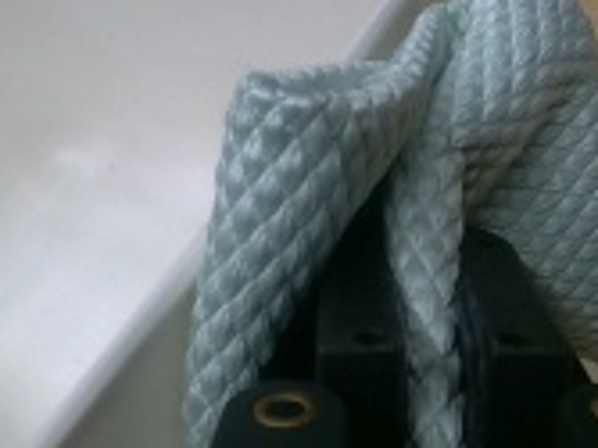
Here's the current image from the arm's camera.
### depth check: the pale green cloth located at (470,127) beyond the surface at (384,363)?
Yes

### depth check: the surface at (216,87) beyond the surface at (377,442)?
Yes

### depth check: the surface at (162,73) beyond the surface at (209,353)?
Yes

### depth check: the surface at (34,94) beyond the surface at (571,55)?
Yes

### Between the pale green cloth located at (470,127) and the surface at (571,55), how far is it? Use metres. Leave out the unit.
0.018

